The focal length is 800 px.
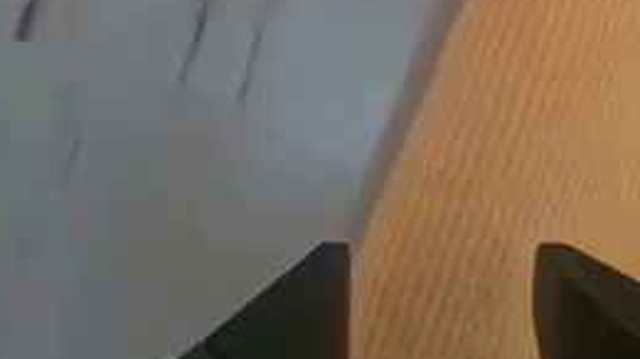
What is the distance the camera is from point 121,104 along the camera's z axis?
0.435 ft

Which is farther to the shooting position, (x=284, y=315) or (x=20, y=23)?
(x=20, y=23)

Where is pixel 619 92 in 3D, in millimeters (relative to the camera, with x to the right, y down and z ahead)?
(54, -16, 140)

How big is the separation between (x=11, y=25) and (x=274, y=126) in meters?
0.04

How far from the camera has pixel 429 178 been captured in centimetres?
13.6

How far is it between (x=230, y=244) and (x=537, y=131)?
2.21 inches

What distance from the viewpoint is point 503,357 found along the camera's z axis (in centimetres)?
13.4

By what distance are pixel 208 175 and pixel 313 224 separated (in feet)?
0.06

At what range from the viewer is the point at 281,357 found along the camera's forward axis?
7.2 centimetres

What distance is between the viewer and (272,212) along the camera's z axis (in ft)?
0.45

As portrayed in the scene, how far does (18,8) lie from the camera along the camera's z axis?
0.13m

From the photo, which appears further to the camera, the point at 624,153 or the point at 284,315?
the point at 624,153

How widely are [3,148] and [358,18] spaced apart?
62mm

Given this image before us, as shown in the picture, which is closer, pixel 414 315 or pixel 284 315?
pixel 284 315

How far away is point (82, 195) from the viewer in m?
0.13

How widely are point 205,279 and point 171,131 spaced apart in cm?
2.5

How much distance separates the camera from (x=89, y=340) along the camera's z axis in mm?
132

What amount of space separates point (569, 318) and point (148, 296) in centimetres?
7.1

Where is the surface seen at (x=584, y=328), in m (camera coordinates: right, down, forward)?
(0.029, 0.016, 0.085)

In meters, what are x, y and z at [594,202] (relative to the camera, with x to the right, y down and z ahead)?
(0.049, 0.004, 0.139)

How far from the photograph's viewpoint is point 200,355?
0.07 metres
